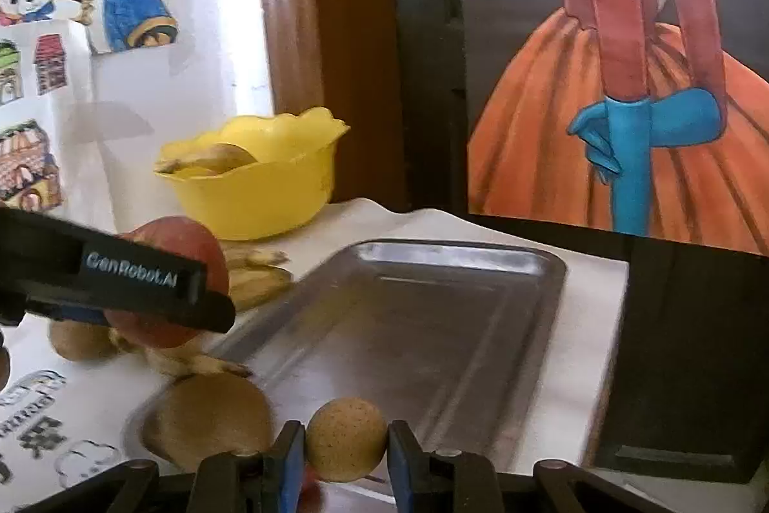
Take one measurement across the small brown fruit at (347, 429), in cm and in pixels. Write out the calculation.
Actual span ≈ 2.4 cm
Opposite edges: (347, 397), (347, 482)
Span in pixels = 482 − 397 = 85 px
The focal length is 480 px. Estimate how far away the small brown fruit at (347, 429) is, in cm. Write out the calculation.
Depth = focal length × actual span / span in pixels = 480 × 2.4 / 85 = 13.6 cm
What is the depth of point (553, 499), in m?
0.073
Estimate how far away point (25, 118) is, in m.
0.367
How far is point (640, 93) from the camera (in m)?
0.554
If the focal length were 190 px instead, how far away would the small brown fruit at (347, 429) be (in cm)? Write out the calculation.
Depth = focal length × actual span / span in pixels = 190 × 2.4 / 85 = 5.4 cm
